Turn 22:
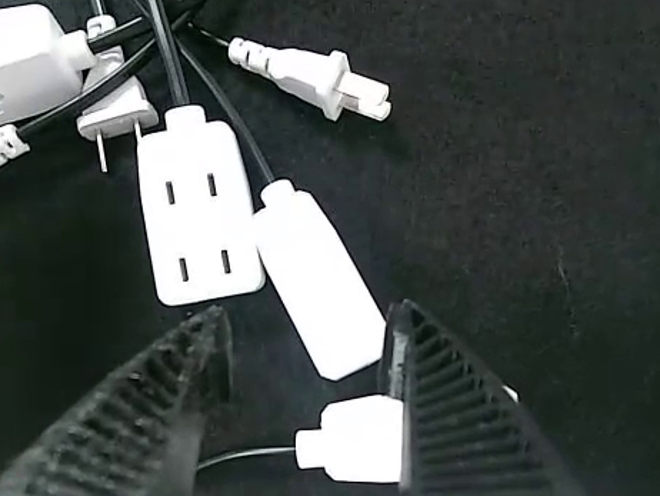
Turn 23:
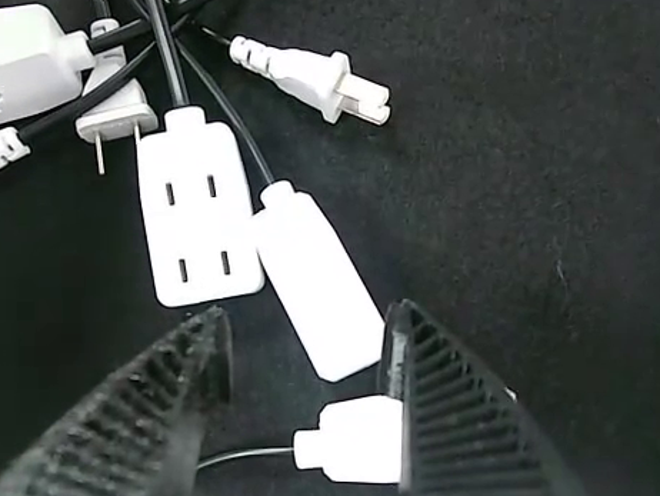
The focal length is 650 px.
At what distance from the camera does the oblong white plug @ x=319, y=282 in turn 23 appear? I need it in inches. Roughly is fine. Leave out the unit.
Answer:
6
